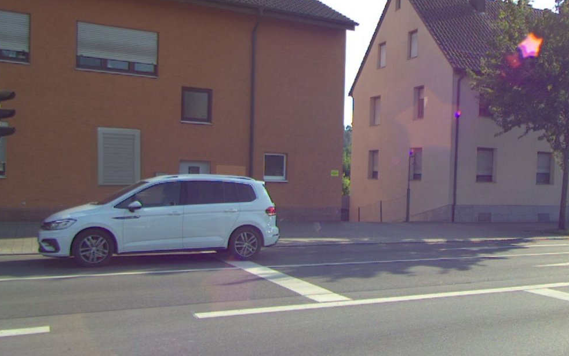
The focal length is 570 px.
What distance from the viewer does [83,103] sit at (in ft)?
58.9

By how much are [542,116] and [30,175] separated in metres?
16.5

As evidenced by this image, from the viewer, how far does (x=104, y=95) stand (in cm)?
1816

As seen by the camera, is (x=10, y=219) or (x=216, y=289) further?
(x=10, y=219)

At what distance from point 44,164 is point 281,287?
11.7 m

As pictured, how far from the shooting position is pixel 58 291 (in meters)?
7.94

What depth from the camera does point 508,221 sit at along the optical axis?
22.5m

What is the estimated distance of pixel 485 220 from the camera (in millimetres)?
22664

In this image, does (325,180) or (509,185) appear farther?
(509,185)

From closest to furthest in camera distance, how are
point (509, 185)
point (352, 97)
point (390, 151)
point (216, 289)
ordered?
point (216, 289), point (509, 185), point (390, 151), point (352, 97)

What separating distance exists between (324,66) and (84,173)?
28.8 ft

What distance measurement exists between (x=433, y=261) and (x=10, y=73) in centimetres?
1296

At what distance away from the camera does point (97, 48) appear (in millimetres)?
18126

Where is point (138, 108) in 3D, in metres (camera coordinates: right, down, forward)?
(-4.46, -2.08, 18.52)

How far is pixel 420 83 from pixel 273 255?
1511cm

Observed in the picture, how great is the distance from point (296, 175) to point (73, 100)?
7.42 m

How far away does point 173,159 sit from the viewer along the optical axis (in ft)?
62.2

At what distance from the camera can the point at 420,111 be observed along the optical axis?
79.8 feet

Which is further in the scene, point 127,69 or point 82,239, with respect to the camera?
point 127,69

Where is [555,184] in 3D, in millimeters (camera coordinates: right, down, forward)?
(12275, 247, 24515)

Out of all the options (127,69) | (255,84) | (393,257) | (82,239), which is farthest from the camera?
(255,84)

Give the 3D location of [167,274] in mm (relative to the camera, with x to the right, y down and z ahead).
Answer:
(-1855, 1508, 9569)

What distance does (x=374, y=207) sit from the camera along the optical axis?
1109 inches
